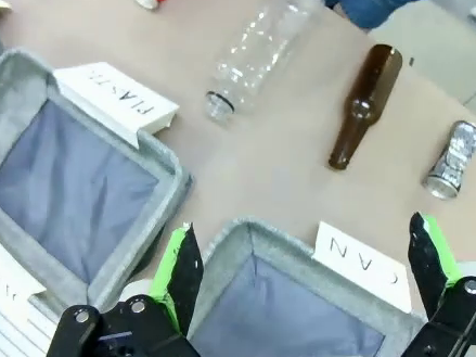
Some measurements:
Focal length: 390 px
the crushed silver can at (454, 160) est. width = 0.042m
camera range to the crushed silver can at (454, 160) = 0.518m
